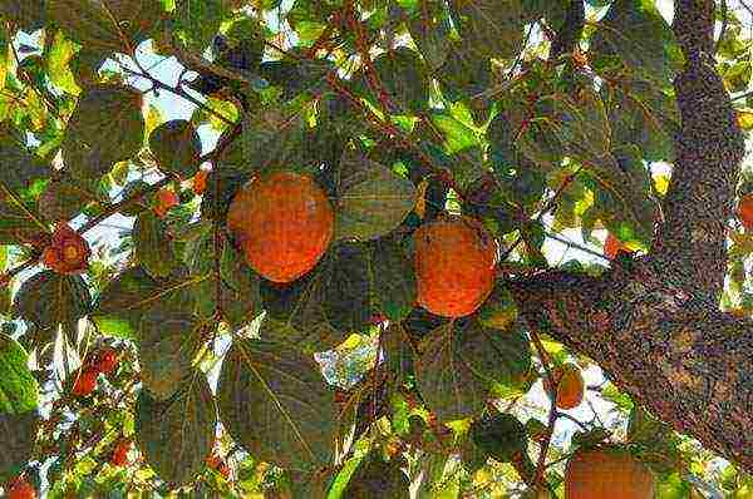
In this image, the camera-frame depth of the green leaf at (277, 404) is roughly 93.3 centimetres.
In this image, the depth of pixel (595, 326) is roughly 105.3 centimetres.
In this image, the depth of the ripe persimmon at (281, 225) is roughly 90.9 centimetres.
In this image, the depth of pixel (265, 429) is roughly 93.1 centimetres.
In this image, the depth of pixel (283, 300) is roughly 99.3 centimetres.
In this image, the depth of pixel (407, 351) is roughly 115.2 centimetres.
